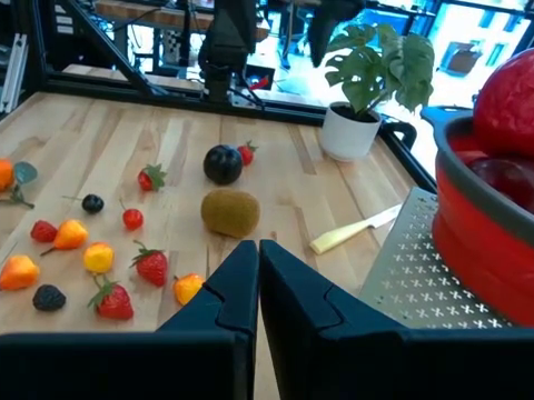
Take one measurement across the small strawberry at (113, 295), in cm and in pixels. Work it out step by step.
Physical size ≈ 3.1 cm
Opposite edges: (109, 318), (116, 283)
Size in the image = √((116 - 109)² + (318 - 283)²) = 36 px
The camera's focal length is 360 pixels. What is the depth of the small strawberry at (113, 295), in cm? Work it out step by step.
Depth = focal length × physical size / size in the image = 360 × 3.1 / 36 = 31.0 cm
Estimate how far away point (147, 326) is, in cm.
33.6
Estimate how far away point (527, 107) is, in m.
0.22
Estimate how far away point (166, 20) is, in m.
1.60
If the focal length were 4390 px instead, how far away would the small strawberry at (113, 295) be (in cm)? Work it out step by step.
Depth = focal length × physical size / size in the image = 4390 × 3.1 / 36 = 378.0 cm
